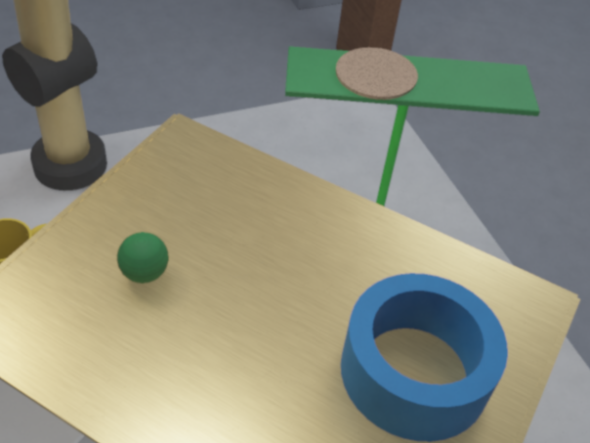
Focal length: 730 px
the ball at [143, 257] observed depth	545 mm
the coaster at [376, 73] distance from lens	809 mm
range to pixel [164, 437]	488 mm
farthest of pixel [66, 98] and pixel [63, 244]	Pixel [66, 98]
